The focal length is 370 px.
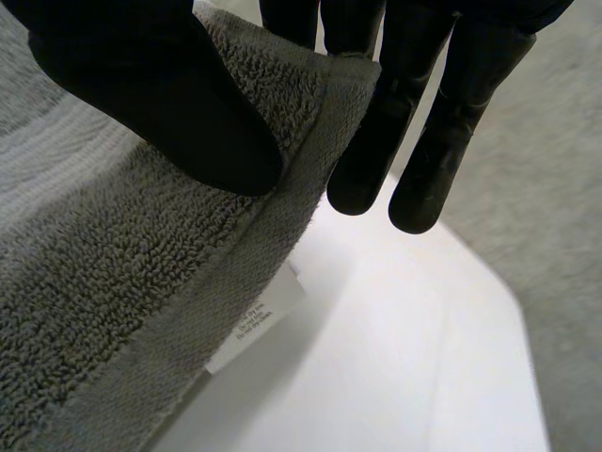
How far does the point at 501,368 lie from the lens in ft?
1.154

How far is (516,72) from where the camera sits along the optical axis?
1.532 feet

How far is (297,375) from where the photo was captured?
0.196 metres

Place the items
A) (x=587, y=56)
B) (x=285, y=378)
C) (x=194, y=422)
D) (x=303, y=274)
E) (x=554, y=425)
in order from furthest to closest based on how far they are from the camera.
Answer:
(x=554, y=425), (x=587, y=56), (x=303, y=274), (x=285, y=378), (x=194, y=422)

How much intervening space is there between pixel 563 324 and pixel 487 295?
178 millimetres

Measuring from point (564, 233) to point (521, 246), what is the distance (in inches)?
2.16

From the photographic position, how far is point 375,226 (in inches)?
15.38

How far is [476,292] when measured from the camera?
17.58 inches

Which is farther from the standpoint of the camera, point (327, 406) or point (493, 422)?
point (493, 422)

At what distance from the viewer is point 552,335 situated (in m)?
0.552

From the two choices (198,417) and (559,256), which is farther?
(559,256)

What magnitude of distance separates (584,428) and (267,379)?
2.168 feet

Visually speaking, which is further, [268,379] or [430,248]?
[430,248]

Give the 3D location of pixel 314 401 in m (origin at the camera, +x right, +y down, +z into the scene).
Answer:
(0.009, 0.093, 0.192)

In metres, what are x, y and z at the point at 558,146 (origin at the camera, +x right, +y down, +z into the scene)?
(0.336, -0.099, 0.474)

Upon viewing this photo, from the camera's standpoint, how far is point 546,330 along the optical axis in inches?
21.81

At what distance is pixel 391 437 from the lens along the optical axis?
0.208 metres

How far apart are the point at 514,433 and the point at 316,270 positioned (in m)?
0.208

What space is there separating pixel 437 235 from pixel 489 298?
10.1 centimetres

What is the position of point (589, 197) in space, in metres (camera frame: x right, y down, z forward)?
(0.379, -0.033, 0.477)

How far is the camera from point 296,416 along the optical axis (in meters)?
0.180

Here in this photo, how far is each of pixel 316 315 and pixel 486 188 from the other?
0.401 meters

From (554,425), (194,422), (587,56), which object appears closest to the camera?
(194,422)
